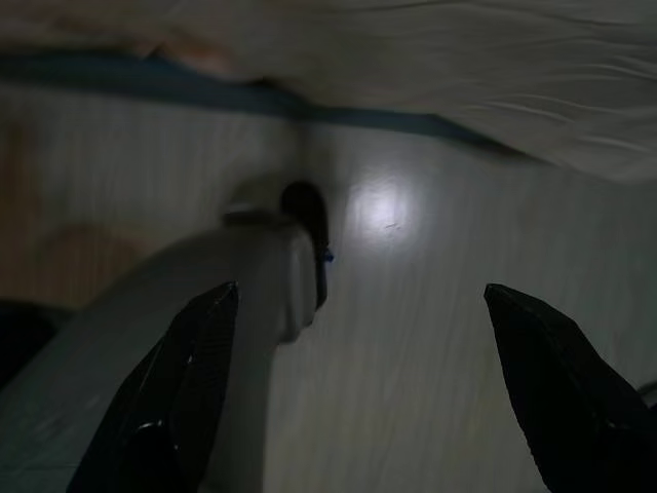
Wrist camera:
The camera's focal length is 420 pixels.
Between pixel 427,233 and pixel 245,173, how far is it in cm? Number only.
28.2

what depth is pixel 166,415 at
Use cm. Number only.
6.8

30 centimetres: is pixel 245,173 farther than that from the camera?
Yep.

